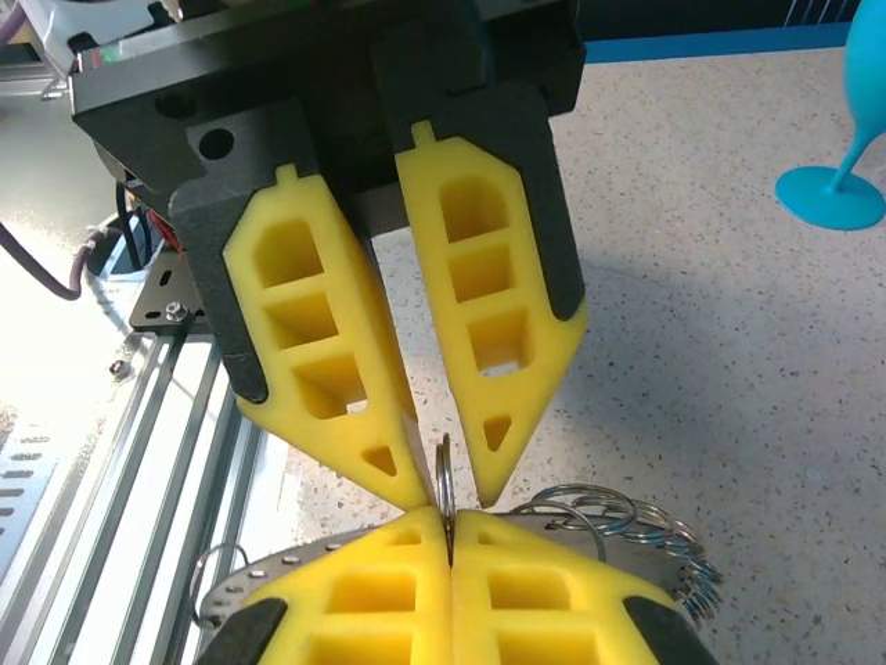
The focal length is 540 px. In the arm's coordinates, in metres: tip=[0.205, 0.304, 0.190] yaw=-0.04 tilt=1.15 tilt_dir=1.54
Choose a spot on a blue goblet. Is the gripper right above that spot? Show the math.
Blue goblet: pixel (835, 200)
Going straight down, the gripper lands: below the picture
Gap right in the picture: about 0.284 m
Gap up in the picture: about 0.301 m
Picture right, in the arm's axes = (cos(yaw), sin(yaw)) = (cos(-0.04), sin(-0.04)) = (0.999, -0.040)
Picture up, in the arm's axes = (-sin(yaw), cos(yaw)) = (0.040, 0.999)
Move = gap right * picture right + gap up * picture up = 0.284 * (0.999, -0.040) + 0.301 * (0.040, 0.999) = (0.296, 0.289) m
New position = tip + move = (0.205, 0.304) + (0.296, 0.289) = (0.501, 0.593) m
Distance to move = sqrt(0.296^2 + 0.289^2) = 0.414 m
Lined up (within 0.02 m)? 0.414 >= 0.02, so no
